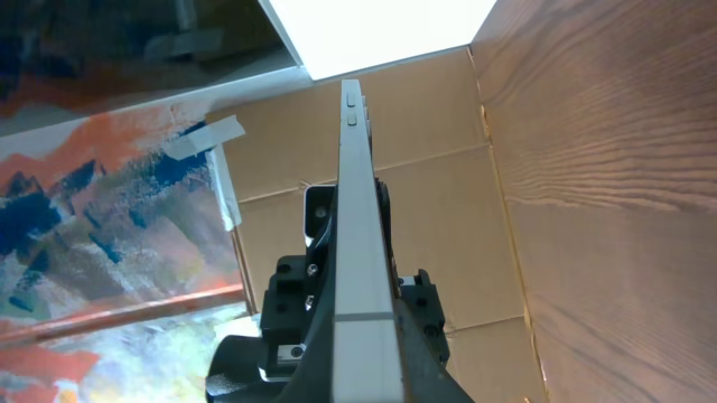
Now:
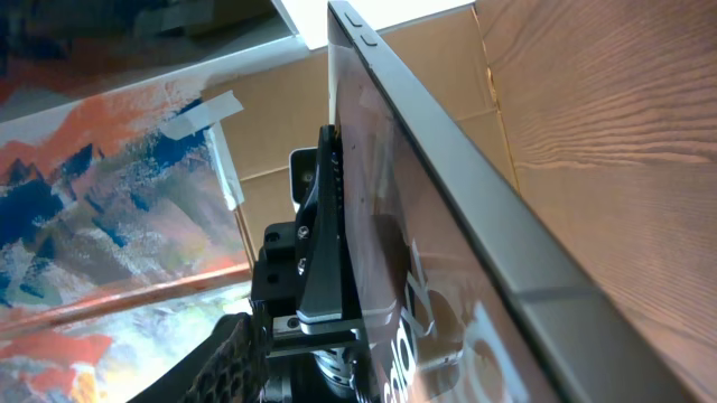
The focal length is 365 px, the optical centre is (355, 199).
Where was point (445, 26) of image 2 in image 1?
[442, 64]
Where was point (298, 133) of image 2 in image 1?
[300, 160]
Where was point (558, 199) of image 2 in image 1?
[545, 234]
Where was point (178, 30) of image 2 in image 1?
[187, 56]
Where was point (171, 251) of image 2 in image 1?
[166, 269]
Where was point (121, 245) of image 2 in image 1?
[116, 261]
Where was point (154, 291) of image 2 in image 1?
[145, 309]
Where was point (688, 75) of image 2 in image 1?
[658, 131]
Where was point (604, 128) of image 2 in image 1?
[587, 171]
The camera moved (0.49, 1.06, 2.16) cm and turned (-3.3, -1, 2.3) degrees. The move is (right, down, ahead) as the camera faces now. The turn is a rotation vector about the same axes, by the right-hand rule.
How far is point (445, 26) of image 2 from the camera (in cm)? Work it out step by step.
Same point in image 1: (442, 64)
Lens distortion: small
Corrected for the turn = (442, 64) rotated by (3.3, 1, -2.3) degrees = (445, 35)
Disparity in y = 35 - 26 = 9 px, too small to triangulate
Estimated depth ≈ 74.1 cm
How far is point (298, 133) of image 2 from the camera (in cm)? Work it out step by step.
Same point in image 1: (300, 160)
Lens distortion: small
Corrected for the turn = (300, 160) rotated by (3.3, 1, -2.3) degrees = (304, 141)
Disparity in y = 141 - 133 = 8 px, too small to triangulate
Estimated depth ≈ 77.0 cm
